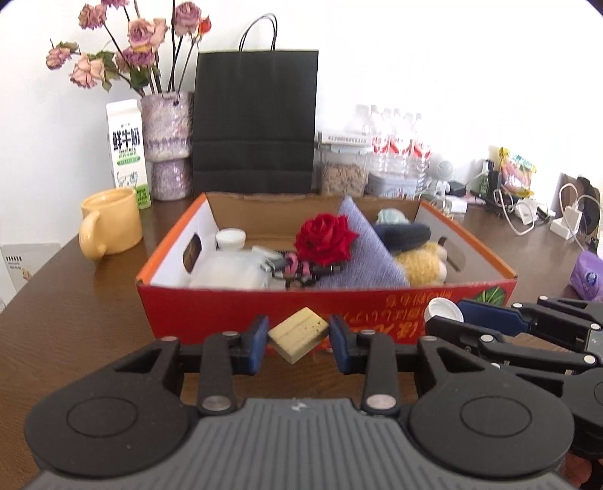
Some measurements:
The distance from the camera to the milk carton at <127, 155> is 0.462m.
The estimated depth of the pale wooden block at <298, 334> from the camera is 0.134m.
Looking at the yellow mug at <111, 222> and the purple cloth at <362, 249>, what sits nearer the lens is the purple cloth.
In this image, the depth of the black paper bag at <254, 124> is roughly 0.522m.
